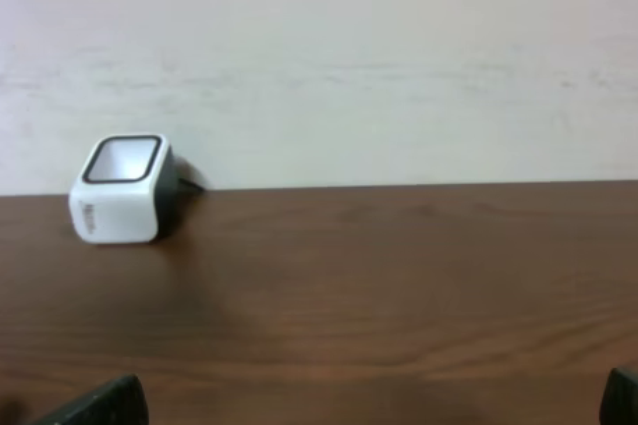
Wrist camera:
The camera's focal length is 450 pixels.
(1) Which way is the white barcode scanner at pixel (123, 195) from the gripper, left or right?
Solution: Measured against the claw, the white barcode scanner at pixel (123, 195) lies left.
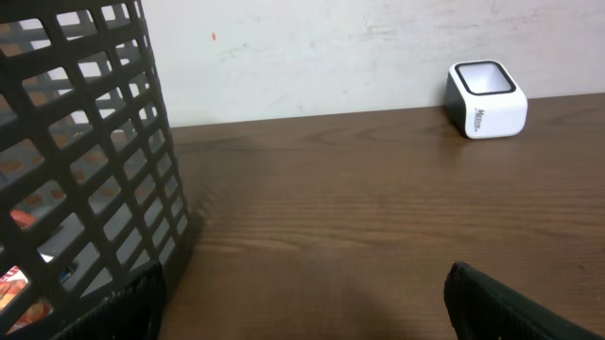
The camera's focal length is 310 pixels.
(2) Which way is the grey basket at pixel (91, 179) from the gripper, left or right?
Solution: Measured against the claw, the grey basket at pixel (91, 179) lies left.
